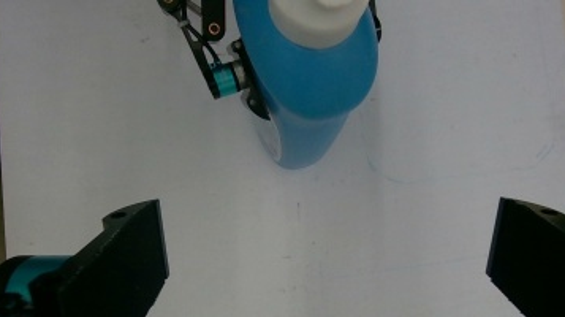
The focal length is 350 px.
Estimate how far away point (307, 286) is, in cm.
28.5
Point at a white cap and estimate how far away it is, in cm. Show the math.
Pixel: (315, 22)
Edges: (276, 24), (356, 24)
Size in pixels = 356 - 276 = 80 px
Actual size ≈ 2.8 cm
Depth = focal length * actual size / size in pixels = 350 * 2.8 / 80 = 12.2 cm
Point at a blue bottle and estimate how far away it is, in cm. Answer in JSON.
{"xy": [314, 81], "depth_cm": 13.0}
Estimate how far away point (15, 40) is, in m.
0.286
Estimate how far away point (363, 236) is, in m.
0.291
